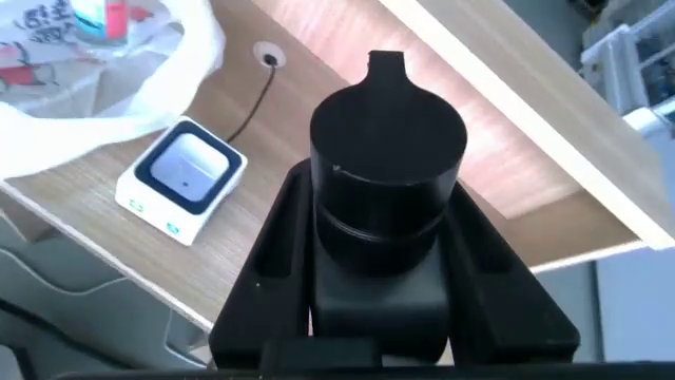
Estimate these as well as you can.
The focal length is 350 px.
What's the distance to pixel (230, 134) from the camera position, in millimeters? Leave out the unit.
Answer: 478
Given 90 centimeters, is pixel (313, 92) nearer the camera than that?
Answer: yep
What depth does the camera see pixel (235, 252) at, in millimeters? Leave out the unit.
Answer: 416
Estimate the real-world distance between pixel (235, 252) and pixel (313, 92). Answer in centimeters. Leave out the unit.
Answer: 30.4
